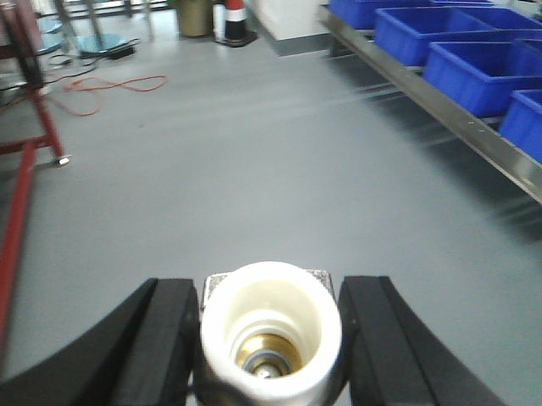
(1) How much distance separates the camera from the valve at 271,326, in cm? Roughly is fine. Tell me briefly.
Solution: The depth of the valve at 271,326 is 12 cm.
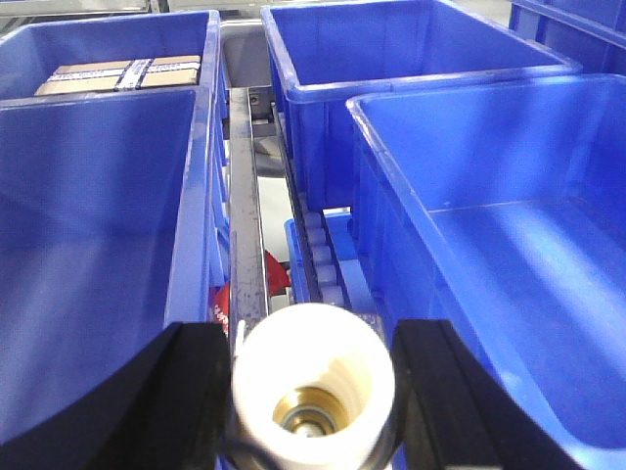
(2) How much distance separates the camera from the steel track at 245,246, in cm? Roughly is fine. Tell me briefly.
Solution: The depth of the steel track at 245,246 is 53 cm.
